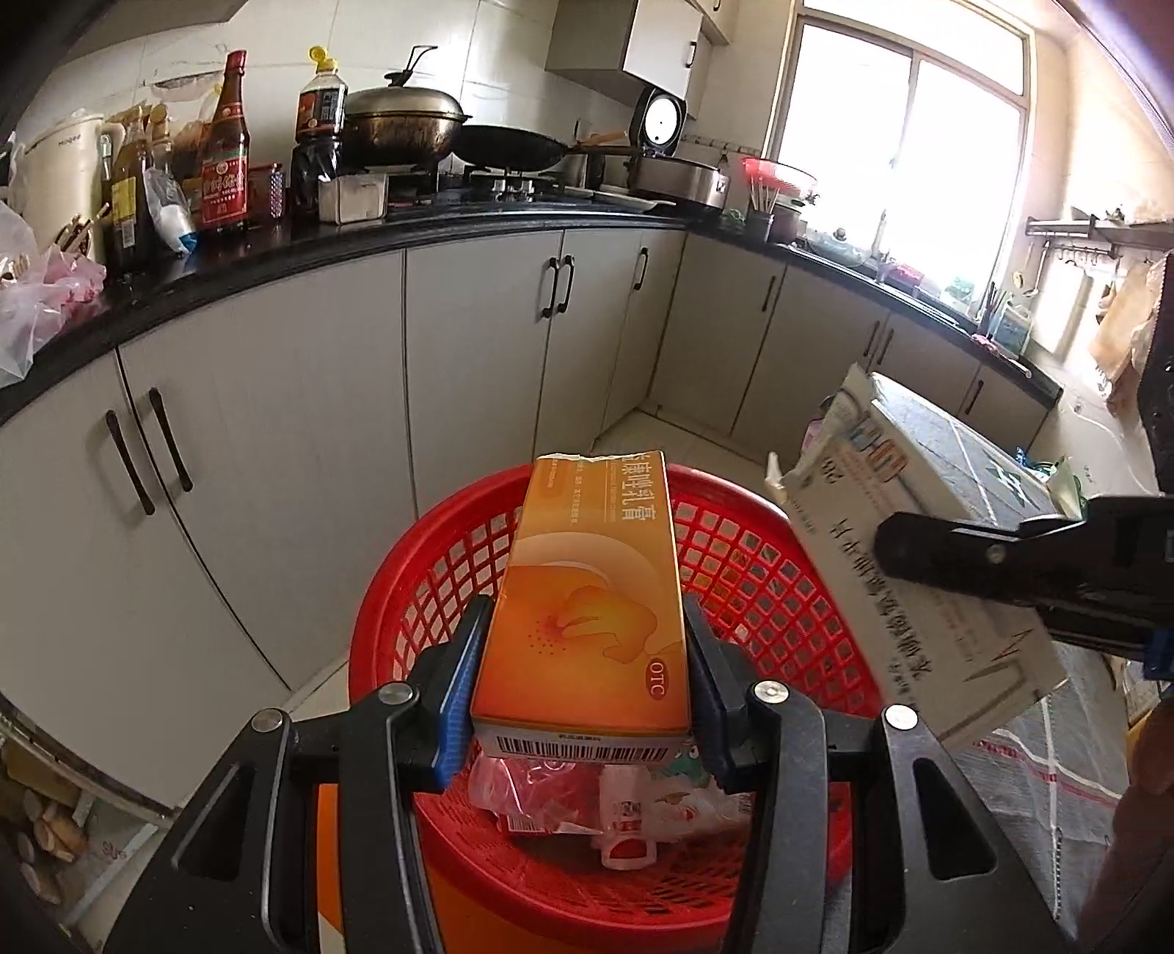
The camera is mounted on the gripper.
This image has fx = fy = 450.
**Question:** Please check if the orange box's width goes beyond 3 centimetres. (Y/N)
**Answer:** Y

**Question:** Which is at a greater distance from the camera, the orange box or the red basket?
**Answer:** red basket

